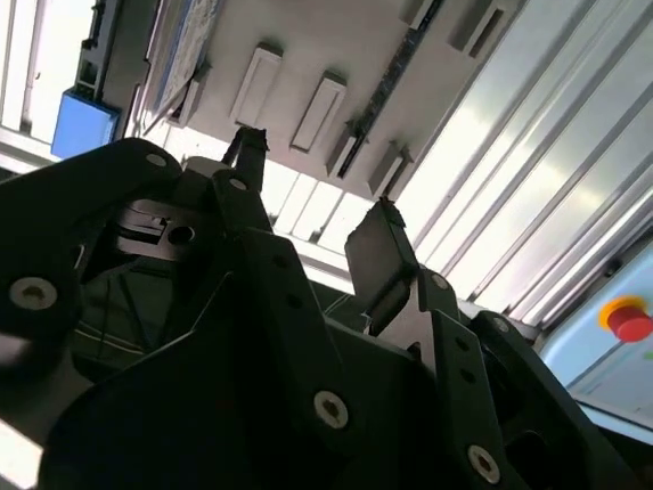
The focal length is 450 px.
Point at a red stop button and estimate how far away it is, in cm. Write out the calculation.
Pixel: (625, 318)
Edge pixels: (625, 296), (625, 342)
Span in pixels = 342 − 296 = 46 px
Physical span ≈ 3.6 cm
Depth = focal length × physical span / span in pixels = 450 × 3.6 / 46 = 35.2 cm
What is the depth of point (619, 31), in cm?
29.2
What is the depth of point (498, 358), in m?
0.107
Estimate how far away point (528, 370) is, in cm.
10.1
